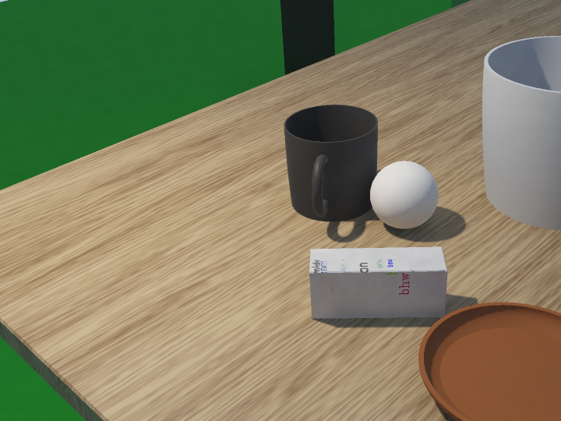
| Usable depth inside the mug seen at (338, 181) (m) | 0.085 |
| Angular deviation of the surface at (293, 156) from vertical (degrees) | 1 |
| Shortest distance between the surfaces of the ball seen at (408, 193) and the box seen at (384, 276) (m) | 0.081 |
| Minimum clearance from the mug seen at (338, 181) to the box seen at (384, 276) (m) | 0.083 |
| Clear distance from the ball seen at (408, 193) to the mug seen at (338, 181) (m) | 0.008 |
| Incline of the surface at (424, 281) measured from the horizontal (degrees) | 90 |
